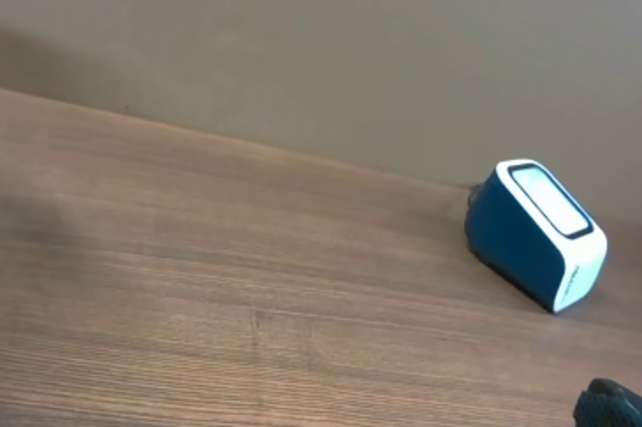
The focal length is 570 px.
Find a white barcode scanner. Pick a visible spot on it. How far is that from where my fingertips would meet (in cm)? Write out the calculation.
Where the fingertips would meet: at (275, 415), depth ≈ 9.5 cm
White barcode scanner: at (537, 239), depth ≈ 48.2 cm
Ahead = object depth − fingertip depth = 48.2 − 9.5 = 38.7 cm
Right of the fingertips ≈ 21.8 cm
Down from the fingertips ≈ -1.2 cm
Straight-line distance = √(ahead² + right² + down²) = √(38.7² + 21.8² + (-1.2)²) = 44.4 cm
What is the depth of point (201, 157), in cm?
55.9
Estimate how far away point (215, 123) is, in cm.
61.9
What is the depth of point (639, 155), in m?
0.686
